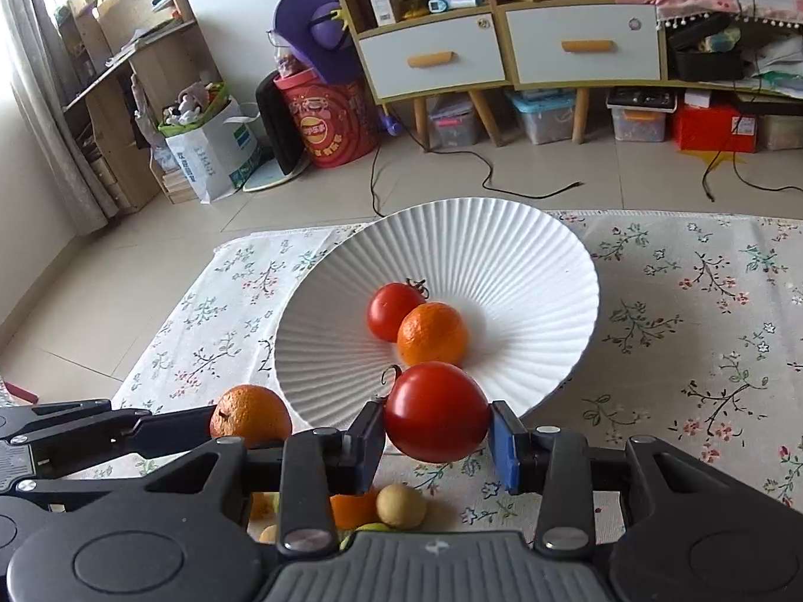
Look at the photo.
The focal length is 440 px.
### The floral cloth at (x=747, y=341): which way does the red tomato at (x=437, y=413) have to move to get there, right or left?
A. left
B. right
B

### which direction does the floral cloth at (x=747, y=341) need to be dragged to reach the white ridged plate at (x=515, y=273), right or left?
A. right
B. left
B

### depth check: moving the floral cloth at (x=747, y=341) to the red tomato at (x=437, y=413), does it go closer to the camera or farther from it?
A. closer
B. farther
A

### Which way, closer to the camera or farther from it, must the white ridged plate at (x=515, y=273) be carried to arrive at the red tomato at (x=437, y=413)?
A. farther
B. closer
B

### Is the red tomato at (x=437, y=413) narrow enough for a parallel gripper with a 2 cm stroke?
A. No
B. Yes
A

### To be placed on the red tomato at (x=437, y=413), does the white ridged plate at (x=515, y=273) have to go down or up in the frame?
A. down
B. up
A

